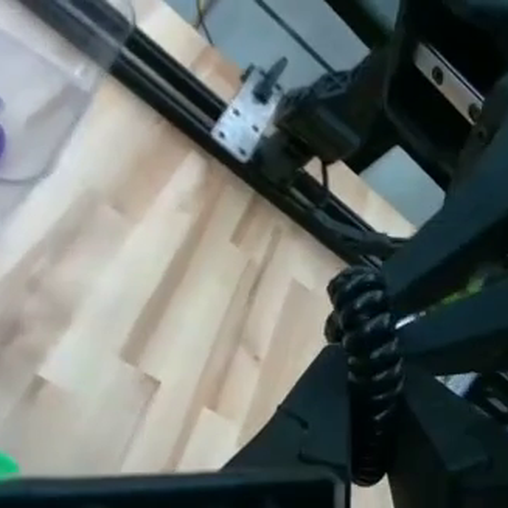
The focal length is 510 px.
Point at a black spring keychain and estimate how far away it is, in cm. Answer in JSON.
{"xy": [364, 336], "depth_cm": 8.6}
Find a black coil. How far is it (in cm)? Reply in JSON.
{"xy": [365, 395], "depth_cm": 8.6}
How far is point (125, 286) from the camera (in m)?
0.449
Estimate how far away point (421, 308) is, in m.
0.129
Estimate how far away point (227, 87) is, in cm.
66.5
